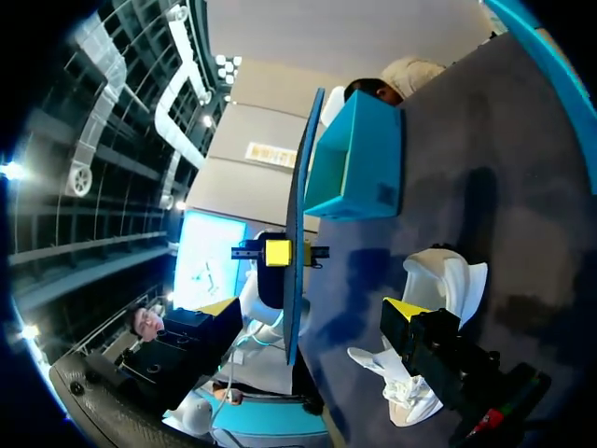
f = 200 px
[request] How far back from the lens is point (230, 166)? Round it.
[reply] 201 centimeters
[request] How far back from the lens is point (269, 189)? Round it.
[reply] 206 centimeters
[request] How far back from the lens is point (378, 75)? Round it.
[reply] 119 centimeters
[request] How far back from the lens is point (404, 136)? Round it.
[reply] 41 centimeters
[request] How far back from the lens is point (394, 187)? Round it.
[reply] 41 centimeters
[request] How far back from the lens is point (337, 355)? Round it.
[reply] 52 centimeters
